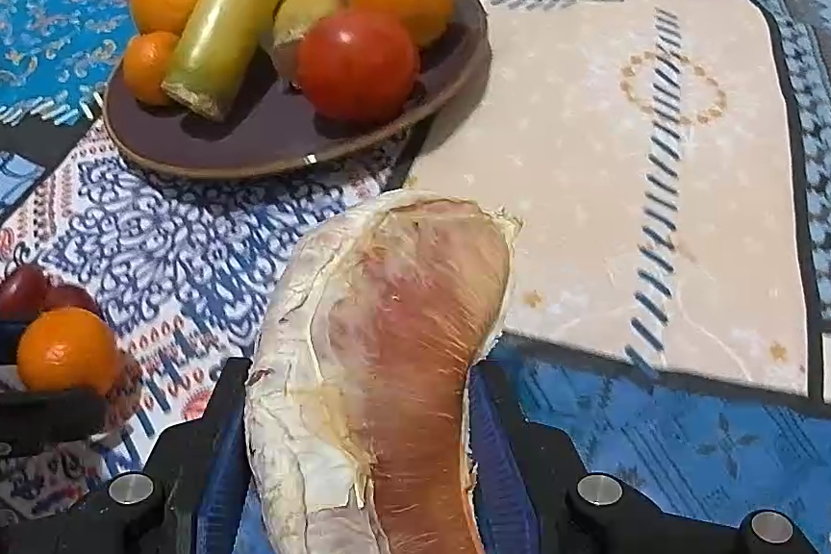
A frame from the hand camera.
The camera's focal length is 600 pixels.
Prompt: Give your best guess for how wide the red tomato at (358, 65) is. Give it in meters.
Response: ~0.050 meters

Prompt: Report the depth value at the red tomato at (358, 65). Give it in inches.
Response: ~8.6 inches

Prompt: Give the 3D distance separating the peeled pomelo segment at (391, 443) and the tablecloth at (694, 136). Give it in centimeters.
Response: ~20.5 centimeters

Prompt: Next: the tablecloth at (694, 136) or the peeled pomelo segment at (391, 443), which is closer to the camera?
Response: The peeled pomelo segment

